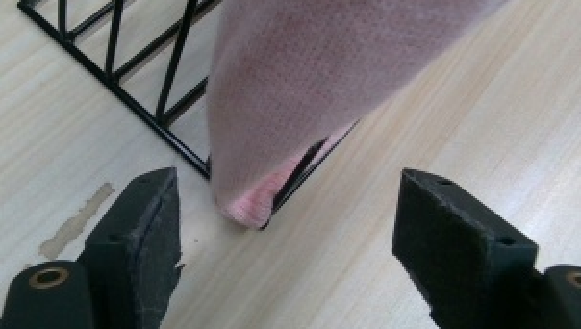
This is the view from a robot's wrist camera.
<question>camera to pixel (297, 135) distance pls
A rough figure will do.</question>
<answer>4 inches</answer>
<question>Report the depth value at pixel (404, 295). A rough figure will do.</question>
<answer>7 inches</answer>
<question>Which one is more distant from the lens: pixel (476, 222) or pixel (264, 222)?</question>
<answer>pixel (264, 222)</answer>
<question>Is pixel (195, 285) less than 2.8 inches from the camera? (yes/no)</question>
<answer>no</answer>
